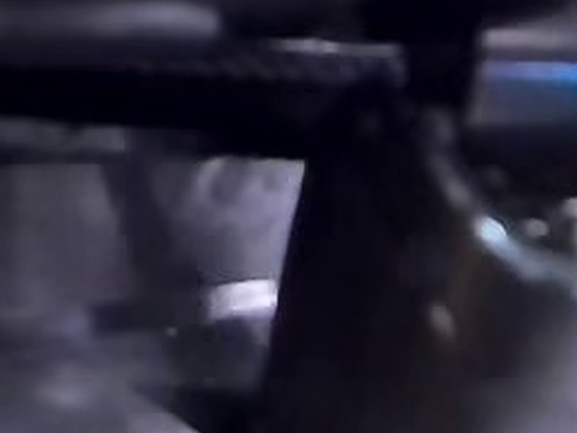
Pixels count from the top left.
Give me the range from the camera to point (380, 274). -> About 4.7 cm.
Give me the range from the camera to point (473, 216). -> About 4.0 cm.
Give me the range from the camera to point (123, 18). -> About 4.5 cm.
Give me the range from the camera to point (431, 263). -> About 4.2 cm.
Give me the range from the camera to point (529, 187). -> About 4.5 cm.
